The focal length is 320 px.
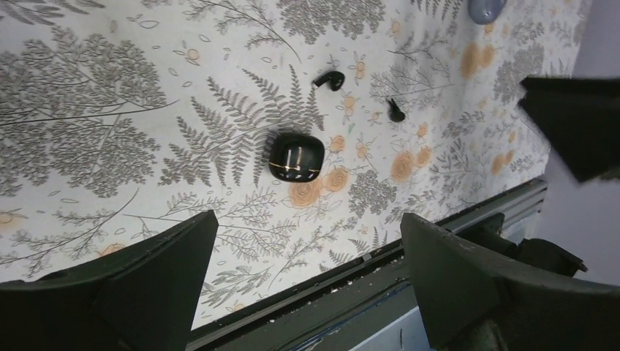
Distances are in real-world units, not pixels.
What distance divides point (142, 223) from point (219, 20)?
6.41 inches

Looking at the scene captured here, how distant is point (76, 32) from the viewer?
0.608 feet

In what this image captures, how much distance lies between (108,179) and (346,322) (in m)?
0.341

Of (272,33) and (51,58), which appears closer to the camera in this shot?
(51,58)

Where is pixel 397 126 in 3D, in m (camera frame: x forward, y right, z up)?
(0.372, 0.102, 0.062)

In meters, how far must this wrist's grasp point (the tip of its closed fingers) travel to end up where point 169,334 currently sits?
0.072

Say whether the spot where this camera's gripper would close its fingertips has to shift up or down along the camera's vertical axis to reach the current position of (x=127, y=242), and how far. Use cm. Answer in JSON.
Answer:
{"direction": "down", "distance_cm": 3.0}

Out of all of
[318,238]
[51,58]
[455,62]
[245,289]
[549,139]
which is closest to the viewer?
[51,58]

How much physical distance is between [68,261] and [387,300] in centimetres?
39.9

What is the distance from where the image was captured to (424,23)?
0.347m

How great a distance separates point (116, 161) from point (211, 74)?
92 millimetres

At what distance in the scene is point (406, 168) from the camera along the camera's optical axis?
1.329ft

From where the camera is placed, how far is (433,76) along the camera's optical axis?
1.255 feet

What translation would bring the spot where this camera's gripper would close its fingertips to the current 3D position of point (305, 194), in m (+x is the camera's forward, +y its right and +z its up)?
(0.174, -0.003, 0.003)

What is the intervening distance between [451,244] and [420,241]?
0.021 m

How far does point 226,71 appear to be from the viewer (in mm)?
241

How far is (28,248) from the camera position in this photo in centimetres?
20.4

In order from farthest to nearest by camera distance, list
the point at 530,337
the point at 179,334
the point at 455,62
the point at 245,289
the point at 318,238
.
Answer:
1. the point at 455,62
2. the point at 318,238
3. the point at 245,289
4. the point at 179,334
5. the point at 530,337

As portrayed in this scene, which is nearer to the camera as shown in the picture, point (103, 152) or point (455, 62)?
point (103, 152)

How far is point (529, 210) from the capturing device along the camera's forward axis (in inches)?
27.79

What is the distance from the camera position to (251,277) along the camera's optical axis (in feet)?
1.032

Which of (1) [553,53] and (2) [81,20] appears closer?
(2) [81,20]

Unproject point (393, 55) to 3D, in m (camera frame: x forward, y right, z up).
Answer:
(0.335, 0.088, 0.132)

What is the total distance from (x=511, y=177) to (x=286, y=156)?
1.722 ft

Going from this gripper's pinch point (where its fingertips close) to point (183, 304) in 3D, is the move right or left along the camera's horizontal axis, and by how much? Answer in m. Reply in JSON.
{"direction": "left", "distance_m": 0.043}

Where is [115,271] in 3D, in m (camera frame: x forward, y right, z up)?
(0.076, -0.048, -0.023)

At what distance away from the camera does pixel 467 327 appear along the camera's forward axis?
0.085 m
